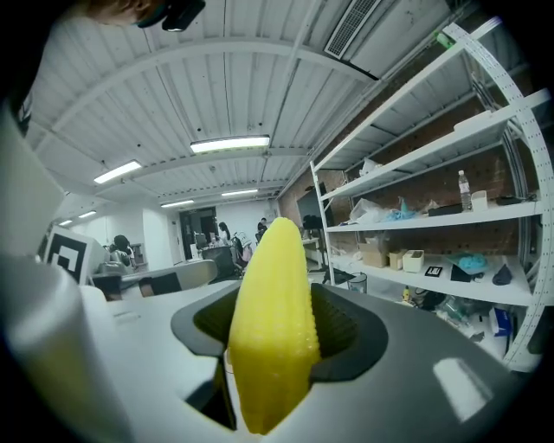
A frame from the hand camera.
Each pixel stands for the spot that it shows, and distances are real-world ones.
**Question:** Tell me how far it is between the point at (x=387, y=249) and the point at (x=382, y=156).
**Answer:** about 3.4 feet

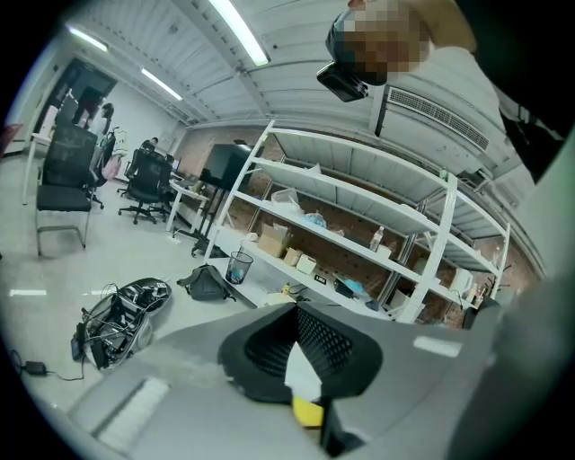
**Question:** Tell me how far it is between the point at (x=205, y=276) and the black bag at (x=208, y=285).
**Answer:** about 0.4 feet

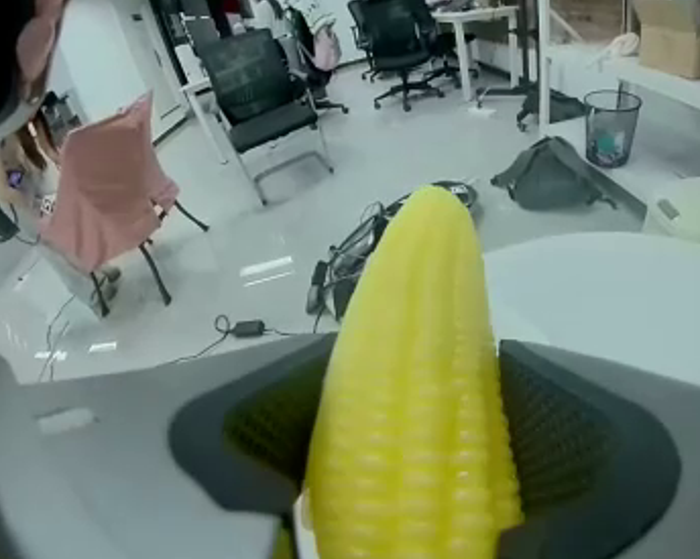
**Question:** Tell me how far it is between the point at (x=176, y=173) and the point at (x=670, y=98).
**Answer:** about 12.4 feet

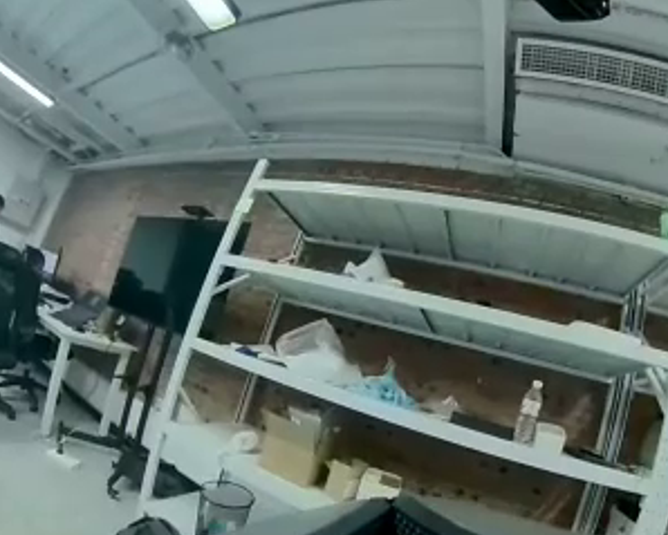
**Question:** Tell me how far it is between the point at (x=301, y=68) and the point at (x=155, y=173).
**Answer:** about 6.3 feet

